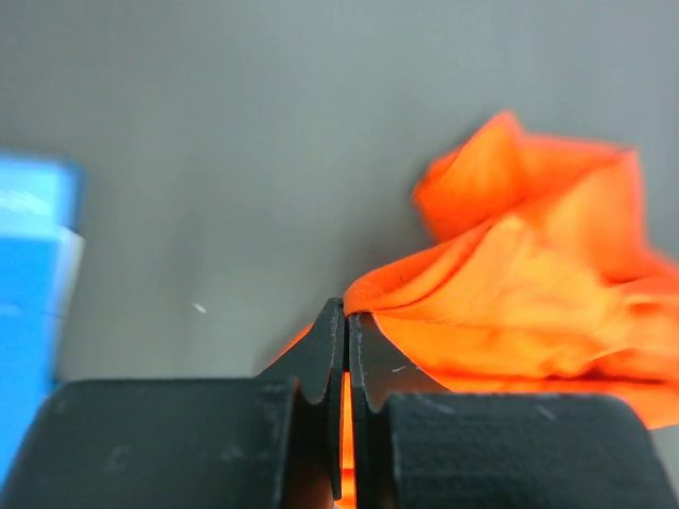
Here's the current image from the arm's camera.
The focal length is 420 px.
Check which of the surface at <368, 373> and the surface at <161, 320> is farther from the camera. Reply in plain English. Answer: I think the surface at <161, 320>.
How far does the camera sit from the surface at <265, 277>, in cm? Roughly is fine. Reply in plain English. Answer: Approximately 26cm.
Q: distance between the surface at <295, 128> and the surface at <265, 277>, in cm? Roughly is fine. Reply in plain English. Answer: ~10cm
